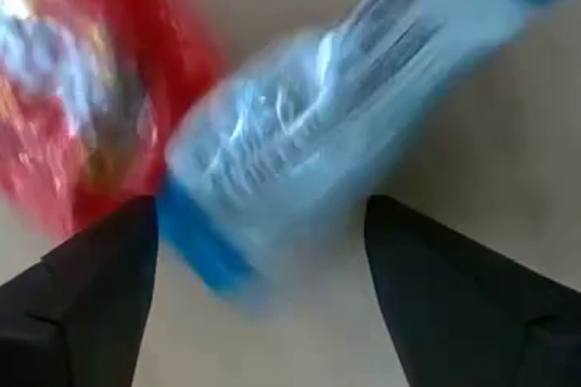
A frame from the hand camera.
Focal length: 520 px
Q1. Work out how far the light blue-and-white packet at (345, 113) is from the camera's viewpoint. Roughly is fine. Reply in plain English.
A1. From the lens, the light blue-and-white packet at (345, 113) is about 85mm away.

Q2. Do I correct left or right to get aligned with the light blue-and-white packet at (345, 113)? Reply in plain English.
A2. With the gripper as reference, the light blue-and-white packet at (345, 113) sits to the right.

Q3. How much should the claw move across and up or down to aim at the red packet at (10, 81)? Roughly is fine. Reply in plain English.
A3. Depth aside, aligning with the red packet at (10, 81) needs a move of 55mm to the left and 28mm up.

Q4. How far ahead of your fingertips is the red packet at (10, 81), counting only the way the gripper faces? Roughly is fine. Reply in plain English.
A4. The remaining forward travel before the fingers are even with the red packet at (10, 81) is 12mm.

